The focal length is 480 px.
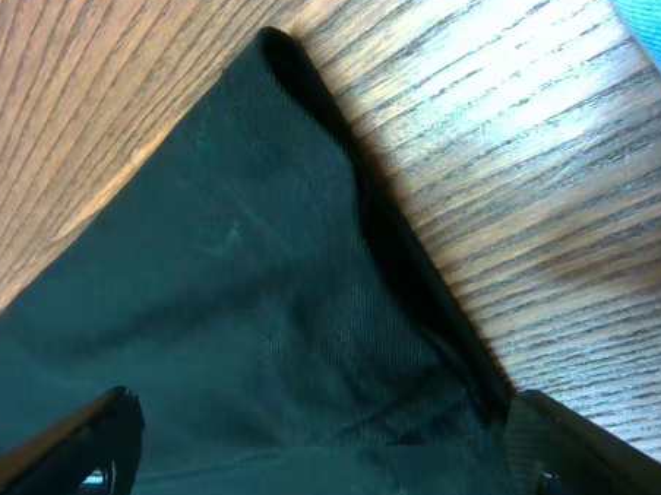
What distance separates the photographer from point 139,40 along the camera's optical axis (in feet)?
0.524

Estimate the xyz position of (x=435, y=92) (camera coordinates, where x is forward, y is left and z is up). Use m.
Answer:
(0.116, -0.026, 0.038)

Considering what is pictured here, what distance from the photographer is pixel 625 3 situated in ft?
0.271

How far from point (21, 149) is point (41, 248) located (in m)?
0.051

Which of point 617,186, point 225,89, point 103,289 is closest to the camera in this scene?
point 617,186

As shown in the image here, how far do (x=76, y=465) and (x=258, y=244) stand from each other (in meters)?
0.090

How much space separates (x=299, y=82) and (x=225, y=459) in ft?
0.477

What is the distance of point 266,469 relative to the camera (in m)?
0.196

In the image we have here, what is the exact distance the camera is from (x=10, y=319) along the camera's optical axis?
25.4cm

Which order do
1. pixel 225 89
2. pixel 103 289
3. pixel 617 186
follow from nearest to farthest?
1. pixel 617 186
2. pixel 225 89
3. pixel 103 289

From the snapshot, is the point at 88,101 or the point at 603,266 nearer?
the point at 603,266

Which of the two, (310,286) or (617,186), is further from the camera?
(310,286)

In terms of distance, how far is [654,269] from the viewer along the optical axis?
0.105 m

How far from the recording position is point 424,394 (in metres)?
0.121

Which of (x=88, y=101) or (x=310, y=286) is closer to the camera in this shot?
(x=310, y=286)

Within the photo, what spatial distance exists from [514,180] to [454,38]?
0.036 metres

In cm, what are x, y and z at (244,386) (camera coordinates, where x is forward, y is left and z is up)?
(16.8, 3.0, -4.9)

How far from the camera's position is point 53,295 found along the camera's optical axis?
0.741ft

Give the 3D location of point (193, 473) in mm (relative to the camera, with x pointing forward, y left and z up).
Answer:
(215, 62, -103)

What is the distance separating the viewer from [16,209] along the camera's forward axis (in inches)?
9.42

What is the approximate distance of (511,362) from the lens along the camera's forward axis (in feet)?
0.424

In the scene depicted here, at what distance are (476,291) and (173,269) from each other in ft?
0.368
